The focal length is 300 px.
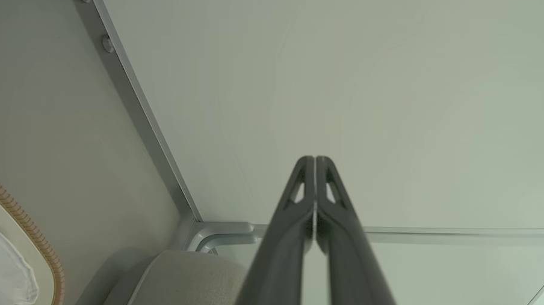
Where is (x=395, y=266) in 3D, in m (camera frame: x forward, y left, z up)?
(0.905, -0.397, -0.368)

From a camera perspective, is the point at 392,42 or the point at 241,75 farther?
the point at 241,75

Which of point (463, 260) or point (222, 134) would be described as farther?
point (463, 260)

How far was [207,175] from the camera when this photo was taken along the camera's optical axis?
2.585 feet

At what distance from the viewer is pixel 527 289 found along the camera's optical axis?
88.2 centimetres

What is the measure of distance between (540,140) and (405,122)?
294mm

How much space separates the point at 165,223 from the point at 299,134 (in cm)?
49.9

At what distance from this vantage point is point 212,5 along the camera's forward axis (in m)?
0.521

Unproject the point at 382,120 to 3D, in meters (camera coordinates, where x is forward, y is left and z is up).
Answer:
(0.597, -0.234, 0.069)

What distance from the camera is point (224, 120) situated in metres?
0.670

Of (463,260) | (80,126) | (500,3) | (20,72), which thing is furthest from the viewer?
(463,260)

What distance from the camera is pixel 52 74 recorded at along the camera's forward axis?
55.1 cm

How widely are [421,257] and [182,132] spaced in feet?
2.565

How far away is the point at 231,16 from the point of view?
0.527m

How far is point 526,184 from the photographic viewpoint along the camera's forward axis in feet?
2.081

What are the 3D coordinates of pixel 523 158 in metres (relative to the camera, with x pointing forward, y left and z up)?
(0.588, -0.566, -0.015)

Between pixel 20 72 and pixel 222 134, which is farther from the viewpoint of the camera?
pixel 222 134

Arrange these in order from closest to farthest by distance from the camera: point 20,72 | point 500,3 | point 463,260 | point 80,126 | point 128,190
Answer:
point 500,3 → point 20,72 → point 80,126 → point 128,190 → point 463,260

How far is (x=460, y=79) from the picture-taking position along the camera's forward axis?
51.0cm

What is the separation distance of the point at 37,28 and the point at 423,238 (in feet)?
3.275

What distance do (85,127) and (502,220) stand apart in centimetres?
102.5

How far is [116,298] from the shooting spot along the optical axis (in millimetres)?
624

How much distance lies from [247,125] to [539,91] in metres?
0.589
